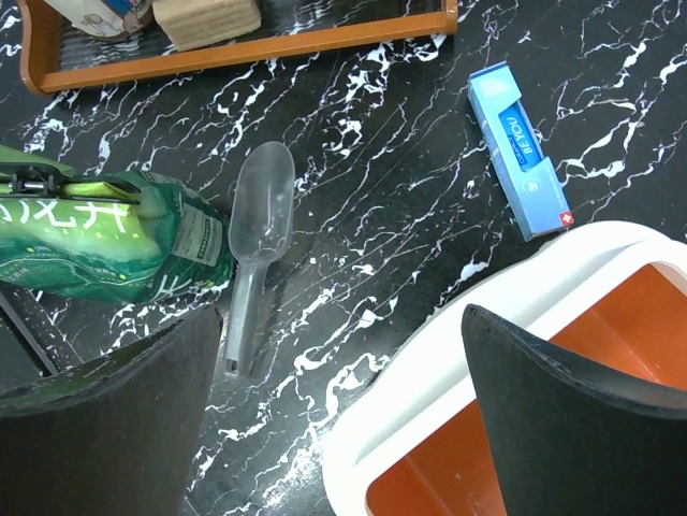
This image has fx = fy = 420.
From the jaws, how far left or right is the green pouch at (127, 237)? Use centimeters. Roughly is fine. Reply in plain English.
To line the gripper up with the green pouch at (127, 237), it needs to move 15 cm left.
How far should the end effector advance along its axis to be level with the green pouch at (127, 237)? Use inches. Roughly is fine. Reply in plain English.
In the pointing direction, the distance still to close between the jaws and the green pouch at (127, 237) is 5 in.
